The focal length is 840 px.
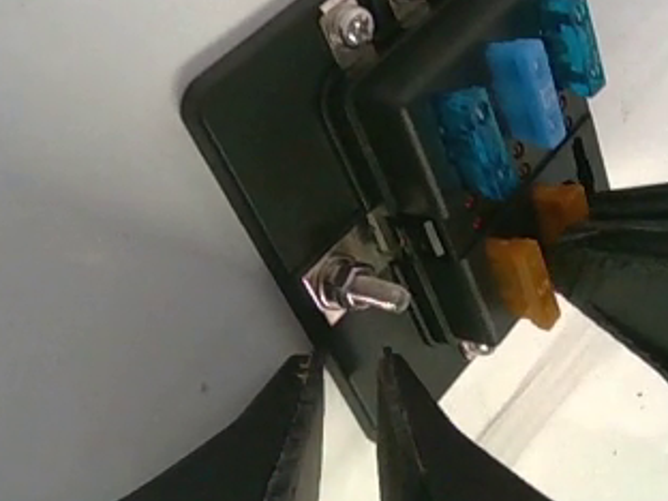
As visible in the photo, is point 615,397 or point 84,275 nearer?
point 84,275

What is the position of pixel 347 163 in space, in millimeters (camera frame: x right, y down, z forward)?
(2, -14, 135)

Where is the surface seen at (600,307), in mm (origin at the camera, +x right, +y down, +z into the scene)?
(47, 10, 145)

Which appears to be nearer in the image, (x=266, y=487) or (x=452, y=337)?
(x=266, y=487)

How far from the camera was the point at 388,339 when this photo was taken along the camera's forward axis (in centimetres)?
15.3

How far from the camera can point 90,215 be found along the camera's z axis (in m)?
0.114

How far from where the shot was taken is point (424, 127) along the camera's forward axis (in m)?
0.125

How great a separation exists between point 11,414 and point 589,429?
164 mm

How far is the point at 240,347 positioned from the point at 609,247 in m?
0.062

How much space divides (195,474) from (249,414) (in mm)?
21

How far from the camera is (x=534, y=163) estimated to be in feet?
0.471

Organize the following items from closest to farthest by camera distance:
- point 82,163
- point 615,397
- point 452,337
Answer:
point 82,163
point 452,337
point 615,397

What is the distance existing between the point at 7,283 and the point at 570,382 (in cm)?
15.1

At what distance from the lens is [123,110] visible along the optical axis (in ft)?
0.374

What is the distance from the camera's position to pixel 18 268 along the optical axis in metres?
0.109

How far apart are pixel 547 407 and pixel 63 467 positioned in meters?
0.129

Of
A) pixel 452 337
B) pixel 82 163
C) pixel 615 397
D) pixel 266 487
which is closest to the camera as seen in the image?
pixel 266 487

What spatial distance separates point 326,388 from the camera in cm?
15.2

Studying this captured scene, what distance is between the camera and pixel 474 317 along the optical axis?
14.6cm

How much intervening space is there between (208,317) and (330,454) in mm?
43

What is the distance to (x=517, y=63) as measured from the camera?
0.128 m

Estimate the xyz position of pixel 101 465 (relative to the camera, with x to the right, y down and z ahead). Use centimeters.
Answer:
(-3.4, 3.2, 12.3)

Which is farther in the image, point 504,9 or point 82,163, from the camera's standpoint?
point 504,9
